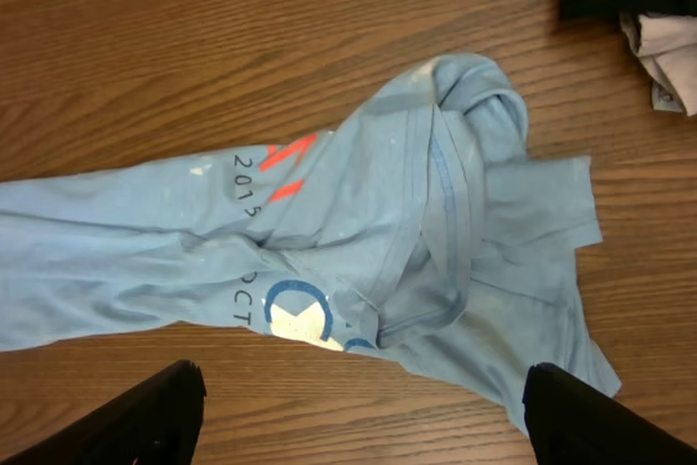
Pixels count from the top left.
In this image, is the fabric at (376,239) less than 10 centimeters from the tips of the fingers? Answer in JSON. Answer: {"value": false}
